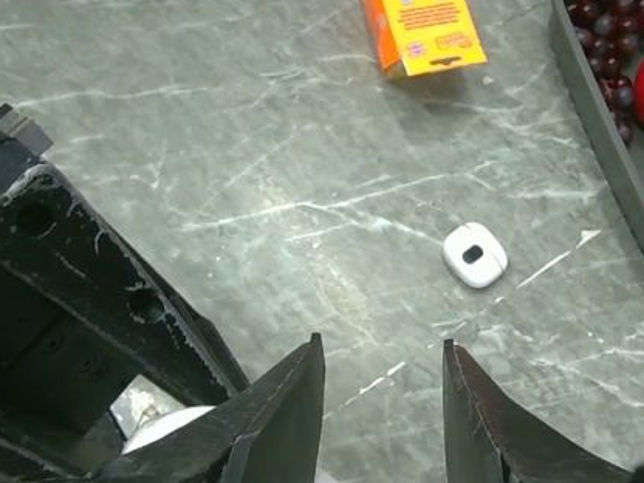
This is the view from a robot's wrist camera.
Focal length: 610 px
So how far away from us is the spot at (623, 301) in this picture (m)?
The spot at (623, 301) sits about 0.507 meters away.
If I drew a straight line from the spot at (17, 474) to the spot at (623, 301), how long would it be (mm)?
About 494 millimeters apart.
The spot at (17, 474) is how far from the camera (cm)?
The depth is 14.4 centimeters.
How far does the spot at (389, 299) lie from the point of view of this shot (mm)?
The depth is 510 millimeters.
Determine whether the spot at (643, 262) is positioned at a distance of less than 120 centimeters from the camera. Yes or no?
Yes.
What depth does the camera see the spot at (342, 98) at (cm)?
It's roughly 57.3 centimeters from the lens.
